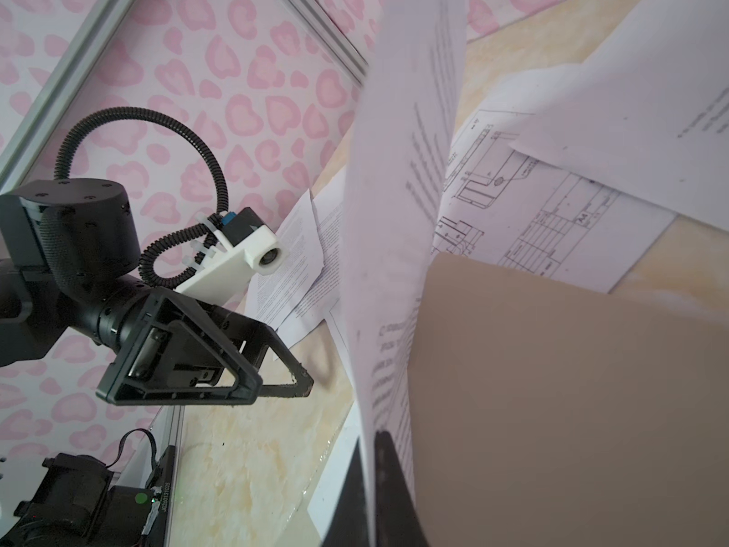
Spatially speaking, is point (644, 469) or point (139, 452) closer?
point (644, 469)

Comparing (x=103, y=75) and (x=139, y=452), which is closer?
(x=103, y=75)

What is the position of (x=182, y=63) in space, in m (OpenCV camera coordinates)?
(-0.329, -0.356, 0.567)

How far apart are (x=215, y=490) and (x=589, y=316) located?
0.408 metres

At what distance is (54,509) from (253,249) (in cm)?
39.0

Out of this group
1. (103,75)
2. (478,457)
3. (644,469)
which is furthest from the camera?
(103,75)

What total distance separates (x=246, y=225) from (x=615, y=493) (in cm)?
26.8

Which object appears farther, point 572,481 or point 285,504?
point 285,504

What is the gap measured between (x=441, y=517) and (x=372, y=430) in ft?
0.372

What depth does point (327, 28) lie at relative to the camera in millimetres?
612

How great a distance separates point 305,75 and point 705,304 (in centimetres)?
71.0

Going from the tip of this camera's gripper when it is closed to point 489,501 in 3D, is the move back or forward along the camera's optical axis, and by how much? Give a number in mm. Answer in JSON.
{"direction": "forward", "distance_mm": 52}

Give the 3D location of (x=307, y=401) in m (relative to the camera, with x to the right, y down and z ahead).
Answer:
(-0.054, 0.116, 0.297)

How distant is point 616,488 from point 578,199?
0.141 meters

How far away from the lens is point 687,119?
6.17 inches

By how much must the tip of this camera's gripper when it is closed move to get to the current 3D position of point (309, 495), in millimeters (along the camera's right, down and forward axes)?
(-44, 110, 144)

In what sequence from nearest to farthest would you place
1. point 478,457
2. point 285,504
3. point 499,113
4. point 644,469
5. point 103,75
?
point 644,469
point 478,457
point 285,504
point 499,113
point 103,75

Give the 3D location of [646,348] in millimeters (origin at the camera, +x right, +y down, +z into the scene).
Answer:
(121, 30, 128)

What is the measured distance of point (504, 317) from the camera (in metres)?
0.184

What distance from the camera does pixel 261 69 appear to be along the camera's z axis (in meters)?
0.615

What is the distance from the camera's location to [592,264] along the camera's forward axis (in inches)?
6.28

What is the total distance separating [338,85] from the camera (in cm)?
67.5

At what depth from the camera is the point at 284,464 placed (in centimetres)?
28.0

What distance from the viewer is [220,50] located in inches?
22.89

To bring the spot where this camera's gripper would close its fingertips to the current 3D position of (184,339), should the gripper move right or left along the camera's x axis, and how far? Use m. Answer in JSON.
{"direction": "left", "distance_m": 0.114}

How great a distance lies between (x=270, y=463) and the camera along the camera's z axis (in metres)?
0.297

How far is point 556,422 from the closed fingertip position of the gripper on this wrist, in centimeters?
10.0
